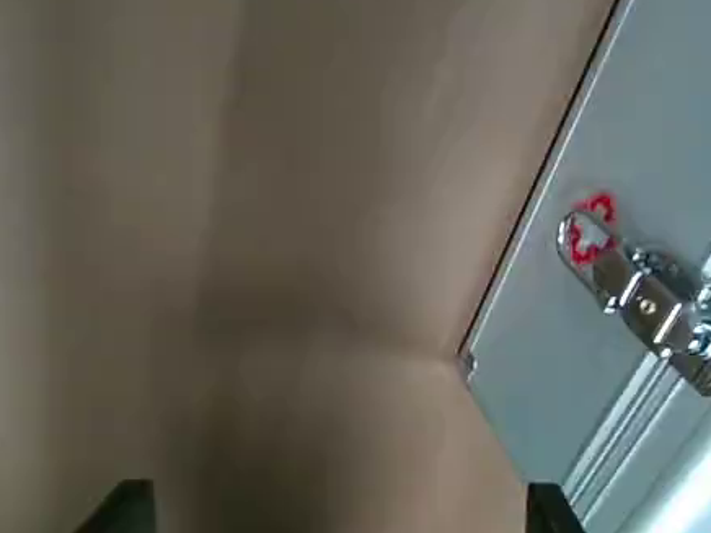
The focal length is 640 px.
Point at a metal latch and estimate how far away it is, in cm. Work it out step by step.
Pixel: (661, 300)
Edges: (626, 327), (682, 261)
Size in pixels = √((682 - 626)² + (327 - 261)²) = 87 px
Real size ≈ 3.2 cm
Depth = focal length · real size / size in pixels = 640 · 3.2 / 87 = 23.5 cm
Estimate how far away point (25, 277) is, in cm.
26.4
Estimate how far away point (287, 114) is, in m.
0.26
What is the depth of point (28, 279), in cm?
26.5
